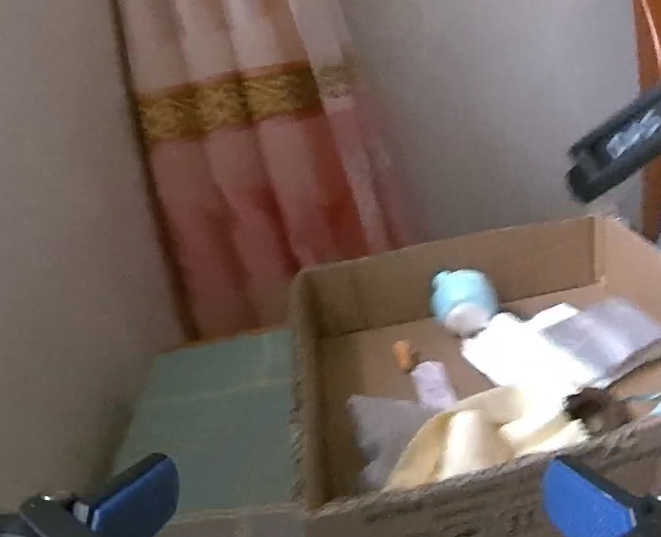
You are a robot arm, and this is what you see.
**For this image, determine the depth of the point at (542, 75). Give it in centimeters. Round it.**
Measured from the camera, the point at (542, 75) is 109 cm away.

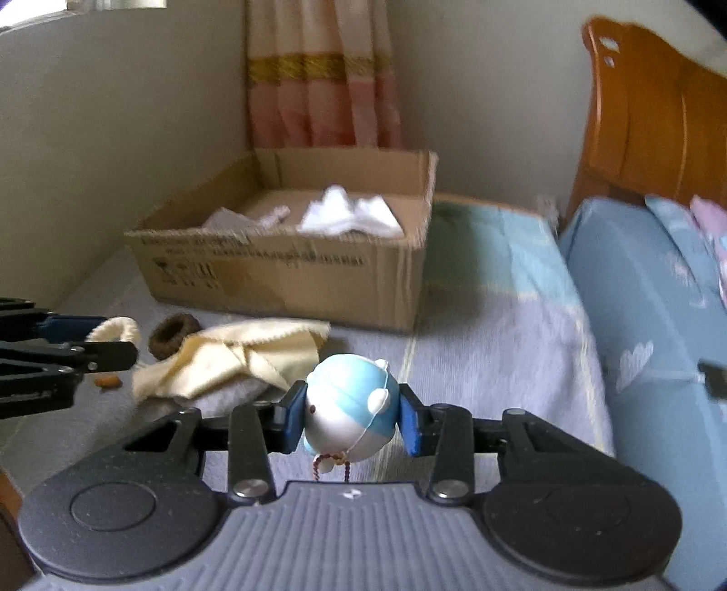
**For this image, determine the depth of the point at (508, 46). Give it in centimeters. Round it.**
Measured from the camera, the point at (508, 46) is 72 cm away.

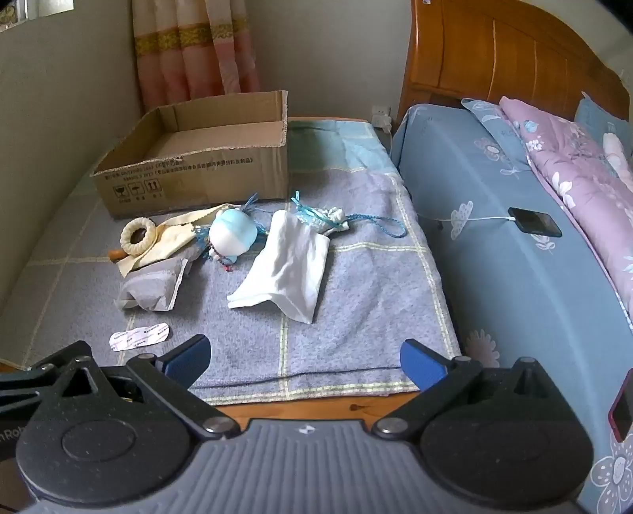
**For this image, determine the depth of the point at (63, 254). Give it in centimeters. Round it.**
Measured from the camera, the point at (63, 254) is 31 cm away.

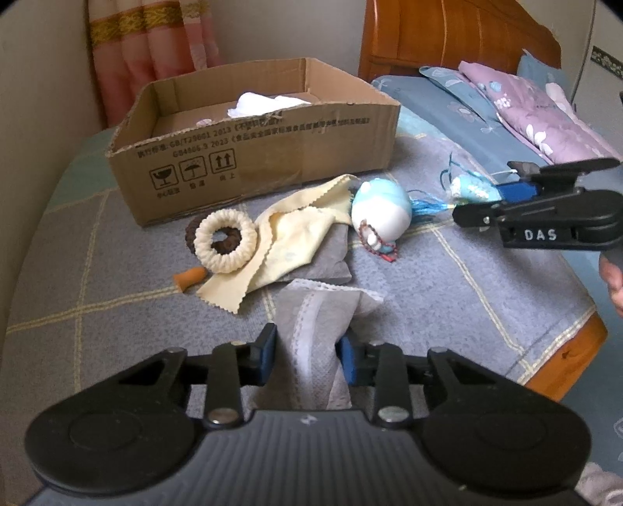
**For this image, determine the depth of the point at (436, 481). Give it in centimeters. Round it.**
Measured from the camera, the point at (436, 481) is 4 cm away.

